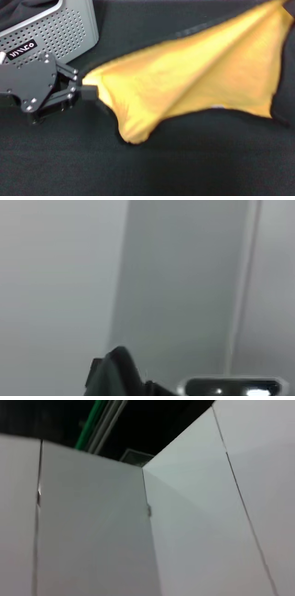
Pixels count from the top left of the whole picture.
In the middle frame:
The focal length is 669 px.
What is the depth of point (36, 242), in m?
0.86
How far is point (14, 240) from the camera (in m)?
0.85
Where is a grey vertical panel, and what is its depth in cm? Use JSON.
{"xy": [187, 254], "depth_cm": 92.4}
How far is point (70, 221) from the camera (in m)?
0.86
